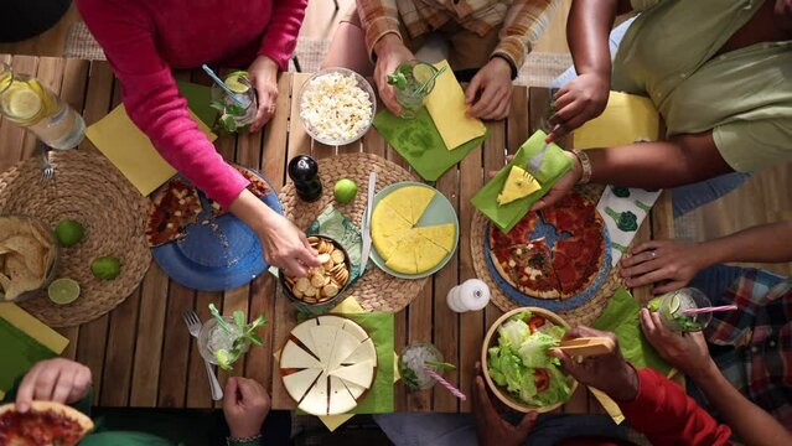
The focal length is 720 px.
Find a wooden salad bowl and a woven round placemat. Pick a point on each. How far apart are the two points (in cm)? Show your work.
Wooden salad bowl: at (486, 362), depth ≈ 157.0 cm
Woven round placemat: at (357, 171), depth ≈ 167.0 cm
Gap in the image plane ≈ 50.9 cm
Depth gap = 167.0 - 157.0 = 10.0 cm
Straight-line distance = √(gap in the image plane² + depth gap²) = √(50.9² + 10.0²) = 51.9 cm
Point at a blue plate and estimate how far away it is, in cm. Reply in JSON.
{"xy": [216, 250], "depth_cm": 160.6}
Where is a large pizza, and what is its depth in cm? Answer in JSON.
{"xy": [557, 258], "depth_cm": 165.8}
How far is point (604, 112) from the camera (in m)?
1.759
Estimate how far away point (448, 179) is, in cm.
169.5
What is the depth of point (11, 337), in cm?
153.7
